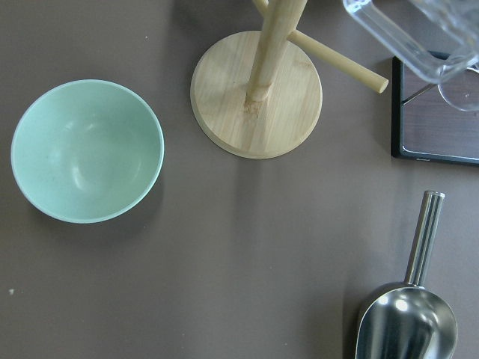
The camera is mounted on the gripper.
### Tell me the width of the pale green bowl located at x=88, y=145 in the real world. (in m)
0.133 m.

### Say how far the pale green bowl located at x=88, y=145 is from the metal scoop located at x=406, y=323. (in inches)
14.6 in.

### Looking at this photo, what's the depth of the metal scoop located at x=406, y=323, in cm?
34.9 cm.

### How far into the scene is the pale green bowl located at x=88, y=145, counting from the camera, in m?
0.358 m.

